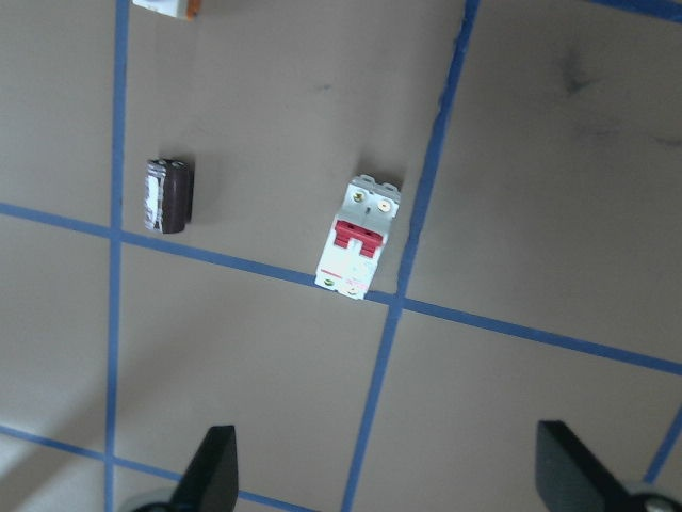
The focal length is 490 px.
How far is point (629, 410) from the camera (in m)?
0.397
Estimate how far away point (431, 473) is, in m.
0.443
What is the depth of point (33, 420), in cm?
48.8
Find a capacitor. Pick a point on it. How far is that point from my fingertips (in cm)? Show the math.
Where the fingertips would meet: pixel (382, 434), depth: about 16.0 cm
Capacitor: pixel (168, 176), depth: about 35.6 cm
Forward = object depth - fingertip depth = 35.6 - 16.0 = 19.6 cm
Right of the fingertips: about -14.0 cm
Down from the fingertips: about -11.5 cm
Straight-line distance = sqrt(forward^2 + right^2 + down^2) = sqrt(19.6^2 + (-14.0)^2 + (-11.5)^2) = 26.7 cm
